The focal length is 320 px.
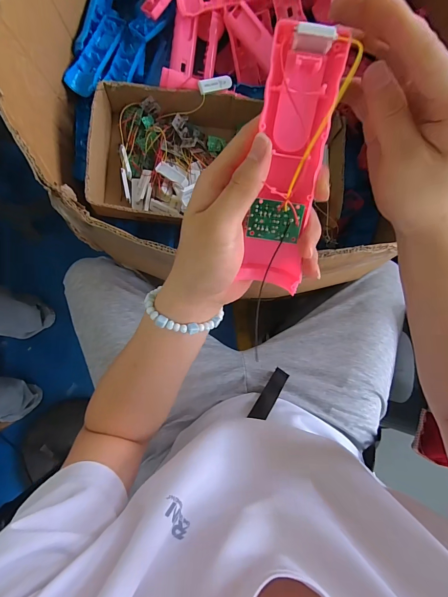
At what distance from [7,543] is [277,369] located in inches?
15.60

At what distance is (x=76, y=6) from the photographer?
540 mm

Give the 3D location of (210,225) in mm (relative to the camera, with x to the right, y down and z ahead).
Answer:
(-8, -45, 194)

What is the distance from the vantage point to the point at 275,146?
203mm

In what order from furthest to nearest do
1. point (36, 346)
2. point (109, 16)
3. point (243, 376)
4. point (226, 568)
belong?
point (36, 346) → point (109, 16) → point (243, 376) → point (226, 568)

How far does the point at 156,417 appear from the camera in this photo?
1.116 ft

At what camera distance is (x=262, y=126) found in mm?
191

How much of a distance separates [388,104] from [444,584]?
0.289 m

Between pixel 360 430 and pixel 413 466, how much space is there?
0.883 ft

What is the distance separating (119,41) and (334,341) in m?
0.670

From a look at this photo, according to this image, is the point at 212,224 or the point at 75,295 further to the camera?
the point at 75,295

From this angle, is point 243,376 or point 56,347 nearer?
point 243,376

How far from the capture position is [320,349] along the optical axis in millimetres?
552

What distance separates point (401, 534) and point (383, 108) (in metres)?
0.289

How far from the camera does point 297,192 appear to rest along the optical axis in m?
0.204

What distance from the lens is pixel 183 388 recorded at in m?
0.503

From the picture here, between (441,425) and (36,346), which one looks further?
(36,346)

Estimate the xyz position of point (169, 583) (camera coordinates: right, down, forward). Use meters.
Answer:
(-0.031, 0.164, 0.181)

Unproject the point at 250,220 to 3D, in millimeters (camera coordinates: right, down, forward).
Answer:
(18, -52, 209)

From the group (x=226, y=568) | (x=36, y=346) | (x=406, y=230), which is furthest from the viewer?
(x=36, y=346)

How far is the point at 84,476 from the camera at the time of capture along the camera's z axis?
0.269m

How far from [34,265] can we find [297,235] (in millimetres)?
1179

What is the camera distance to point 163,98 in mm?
545
